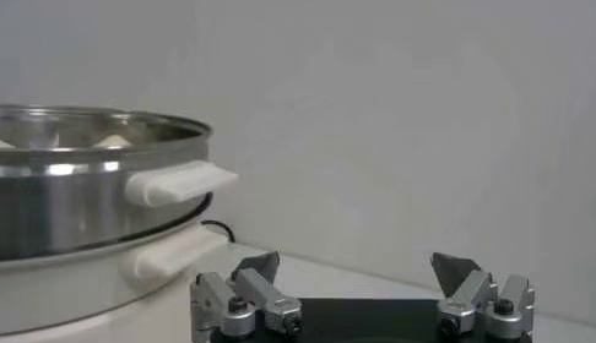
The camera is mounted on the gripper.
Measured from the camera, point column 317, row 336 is 14.4 centimetres away.
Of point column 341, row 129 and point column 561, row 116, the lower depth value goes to point column 561, row 116.
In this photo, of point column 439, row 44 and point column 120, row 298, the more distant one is point column 439, row 44.
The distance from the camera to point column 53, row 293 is 29.9 centimetres.
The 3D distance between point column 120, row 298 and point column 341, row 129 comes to 36.2 centimetres.
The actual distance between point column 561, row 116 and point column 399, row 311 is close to 41.7 centimetres.
